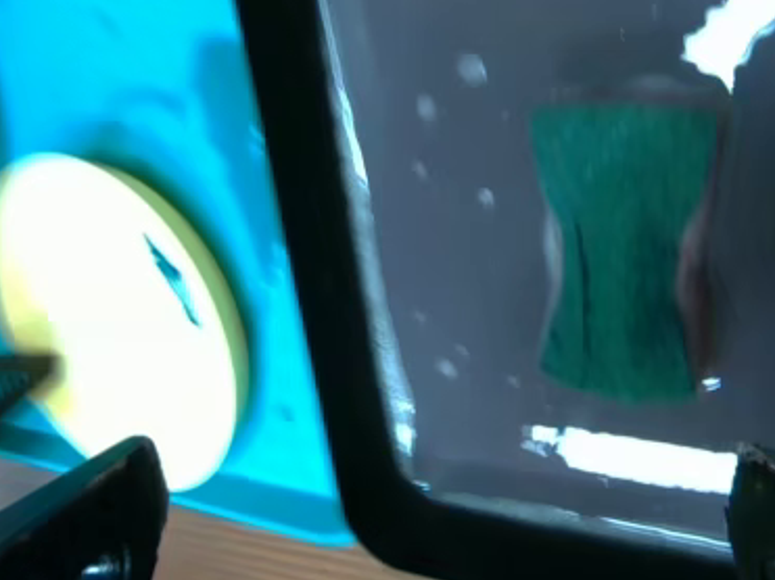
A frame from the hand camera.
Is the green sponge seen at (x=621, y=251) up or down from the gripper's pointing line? Shift down.
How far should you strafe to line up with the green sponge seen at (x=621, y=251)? It's 0.053 meters to the right.
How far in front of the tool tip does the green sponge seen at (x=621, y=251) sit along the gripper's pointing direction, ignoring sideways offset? 0.111 meters.
